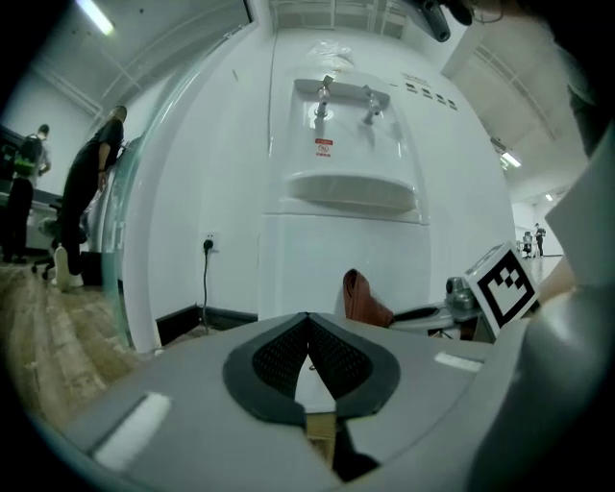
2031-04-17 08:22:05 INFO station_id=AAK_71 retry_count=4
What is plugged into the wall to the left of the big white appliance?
a black power plug and cord
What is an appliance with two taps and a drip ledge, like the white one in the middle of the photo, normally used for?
dispensing drinking water
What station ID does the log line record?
AAK_71
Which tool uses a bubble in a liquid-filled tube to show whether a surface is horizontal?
a spirit level
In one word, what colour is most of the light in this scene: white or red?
White
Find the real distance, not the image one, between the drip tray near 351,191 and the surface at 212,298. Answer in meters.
approx. 0.636m
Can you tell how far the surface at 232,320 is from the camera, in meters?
approx. 0.512m
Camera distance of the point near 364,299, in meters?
approx. 0.162m
